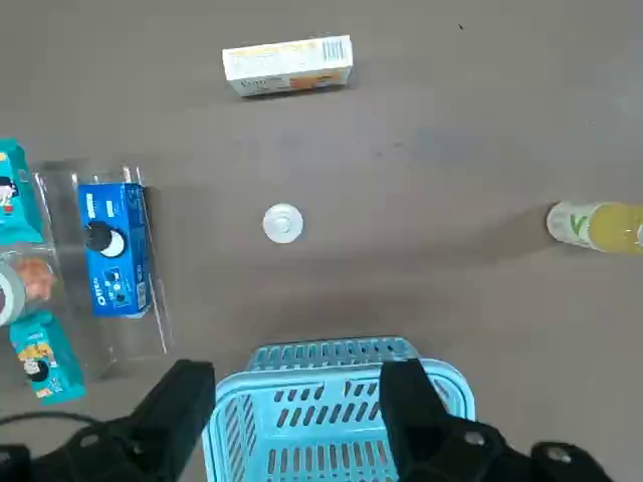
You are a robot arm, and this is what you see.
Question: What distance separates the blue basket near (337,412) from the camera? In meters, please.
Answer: It's roughly 0.638 meters from the lens.

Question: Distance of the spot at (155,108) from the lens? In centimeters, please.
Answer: Approximately 56.2 centimeters.

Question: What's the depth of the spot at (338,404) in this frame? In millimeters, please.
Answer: Looks like 636 millimeters.

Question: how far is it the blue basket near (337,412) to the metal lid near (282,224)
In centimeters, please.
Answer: Somewhere around 32.3 centimeters.

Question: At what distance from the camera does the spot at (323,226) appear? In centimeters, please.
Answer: 59.4 centimeters, roughly.

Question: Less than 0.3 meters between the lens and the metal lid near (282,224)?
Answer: no

